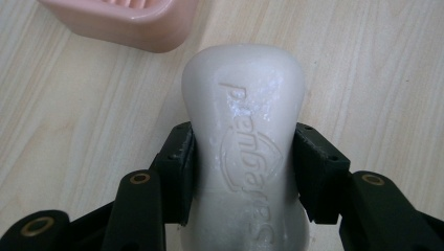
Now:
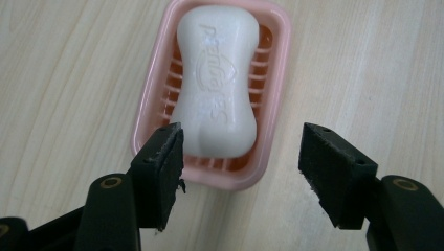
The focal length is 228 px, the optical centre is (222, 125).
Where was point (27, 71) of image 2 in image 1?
out of view
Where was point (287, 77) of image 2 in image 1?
out of view
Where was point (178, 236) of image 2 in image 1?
[89, 105]
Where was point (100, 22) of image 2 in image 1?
out of view
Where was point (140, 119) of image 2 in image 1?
out of view
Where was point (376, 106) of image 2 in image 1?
out of view
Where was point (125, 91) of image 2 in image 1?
out of view
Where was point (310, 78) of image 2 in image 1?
out of view
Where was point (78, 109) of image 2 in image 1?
out of view
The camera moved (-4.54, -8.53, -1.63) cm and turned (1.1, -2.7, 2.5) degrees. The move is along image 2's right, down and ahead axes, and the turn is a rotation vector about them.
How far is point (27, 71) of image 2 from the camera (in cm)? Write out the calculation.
Match in image 1: out of view, so can't triangulate
Estimated depth ≈ 18.3 cm
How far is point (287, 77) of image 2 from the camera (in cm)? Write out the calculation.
Match in image 1: out of view, so can't triangulate
Estimated depth ≈ 17.1 cm
